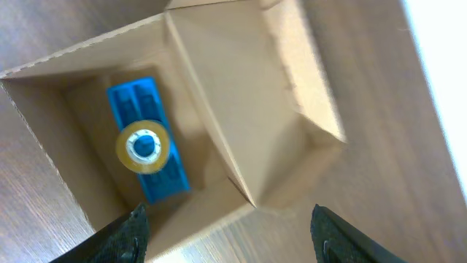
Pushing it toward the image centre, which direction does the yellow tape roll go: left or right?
right

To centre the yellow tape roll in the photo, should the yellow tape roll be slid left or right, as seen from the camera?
right

